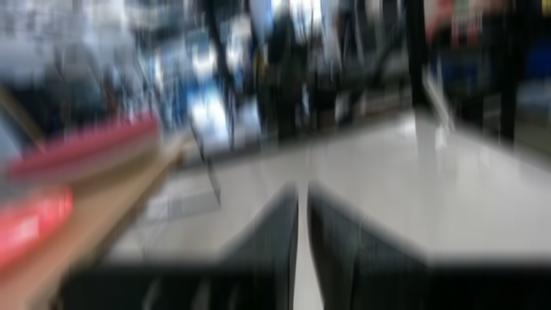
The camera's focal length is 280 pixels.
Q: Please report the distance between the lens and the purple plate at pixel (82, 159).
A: Approx. 31.9 cm
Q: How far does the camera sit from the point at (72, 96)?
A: Approx. 364.3 cm
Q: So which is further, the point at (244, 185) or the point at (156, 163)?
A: The point at (244, 185)
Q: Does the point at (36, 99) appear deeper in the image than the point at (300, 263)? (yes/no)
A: Yes
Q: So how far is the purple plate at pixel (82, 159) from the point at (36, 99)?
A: Approx. 438.2 cm
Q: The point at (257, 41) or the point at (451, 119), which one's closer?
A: The point at (451, 119)
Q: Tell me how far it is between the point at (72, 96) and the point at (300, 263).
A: Approx. 439.4 cm
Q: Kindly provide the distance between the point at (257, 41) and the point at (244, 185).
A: Approx. 73.4 cm
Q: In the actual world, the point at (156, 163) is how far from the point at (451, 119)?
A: Approx. 62.9 cm
